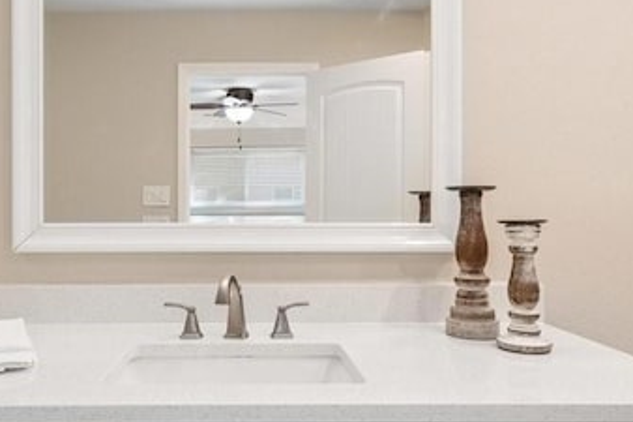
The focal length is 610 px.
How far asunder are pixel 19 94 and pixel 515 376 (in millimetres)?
1246

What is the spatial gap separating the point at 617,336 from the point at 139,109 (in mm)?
1324

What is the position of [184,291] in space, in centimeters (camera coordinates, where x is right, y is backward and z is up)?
(-33, -148, -20)

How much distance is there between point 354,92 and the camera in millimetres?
1494

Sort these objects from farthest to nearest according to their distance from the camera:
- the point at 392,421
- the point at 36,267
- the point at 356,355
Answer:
the point at 36,267
the point at 356,355
the point at 392,421

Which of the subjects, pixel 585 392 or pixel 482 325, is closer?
pixel 585 392

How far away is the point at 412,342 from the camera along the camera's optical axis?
1.35 metres

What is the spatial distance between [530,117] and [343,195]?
510 mm

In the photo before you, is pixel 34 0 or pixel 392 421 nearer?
pixel 392 421

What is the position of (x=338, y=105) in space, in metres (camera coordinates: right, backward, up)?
(0.05, -1.49, 0.26)

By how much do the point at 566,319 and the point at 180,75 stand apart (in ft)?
3.75

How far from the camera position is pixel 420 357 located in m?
1.22

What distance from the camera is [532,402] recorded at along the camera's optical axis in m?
0.96

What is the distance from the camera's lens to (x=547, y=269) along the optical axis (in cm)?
160

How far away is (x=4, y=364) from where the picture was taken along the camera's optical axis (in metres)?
1.03

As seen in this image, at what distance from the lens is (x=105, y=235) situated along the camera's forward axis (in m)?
1.46

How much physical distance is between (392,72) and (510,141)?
13.6 inches

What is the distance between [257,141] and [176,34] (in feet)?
1.09

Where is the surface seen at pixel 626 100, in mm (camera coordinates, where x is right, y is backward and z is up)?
(768, -1597, 278)

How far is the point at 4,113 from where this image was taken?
56.3 inches

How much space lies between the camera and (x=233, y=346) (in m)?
1.32

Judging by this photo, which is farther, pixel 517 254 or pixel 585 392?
pixel 517 254

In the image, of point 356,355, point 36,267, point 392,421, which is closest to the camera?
point 392,421
